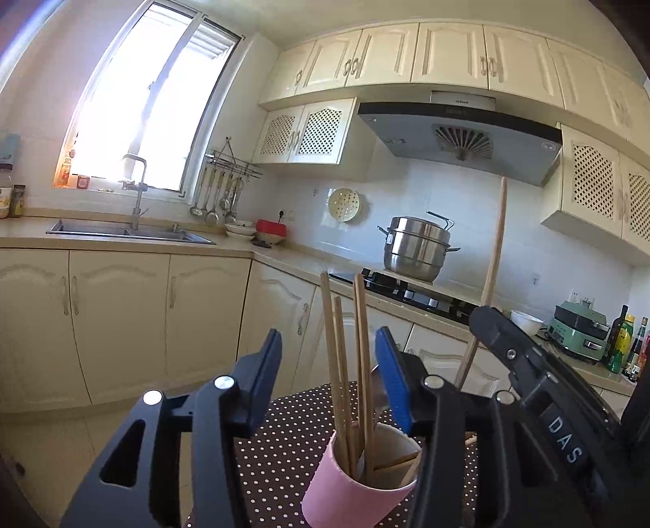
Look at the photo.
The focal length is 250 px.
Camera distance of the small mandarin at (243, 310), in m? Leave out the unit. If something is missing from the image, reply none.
none
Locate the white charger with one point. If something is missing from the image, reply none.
none
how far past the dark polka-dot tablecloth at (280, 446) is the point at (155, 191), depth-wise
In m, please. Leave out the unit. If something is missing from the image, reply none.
0.88
